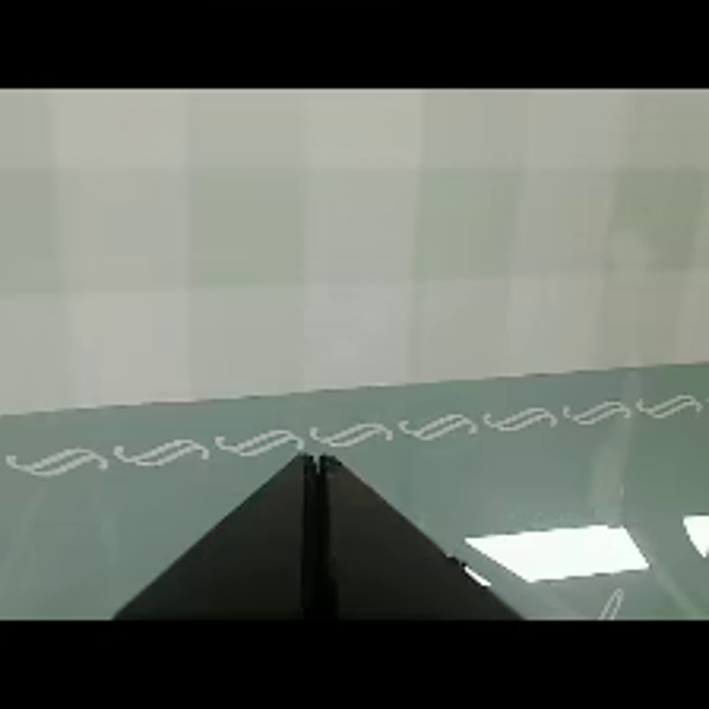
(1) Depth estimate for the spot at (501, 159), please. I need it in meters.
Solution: 0.271
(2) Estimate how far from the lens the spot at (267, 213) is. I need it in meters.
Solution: 0.255
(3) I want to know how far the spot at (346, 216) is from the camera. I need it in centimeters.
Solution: 26.2
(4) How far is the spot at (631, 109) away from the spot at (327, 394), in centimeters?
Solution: 15.2
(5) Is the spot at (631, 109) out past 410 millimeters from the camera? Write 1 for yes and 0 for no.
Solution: 0
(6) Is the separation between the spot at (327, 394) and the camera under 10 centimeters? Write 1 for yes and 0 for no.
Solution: 0
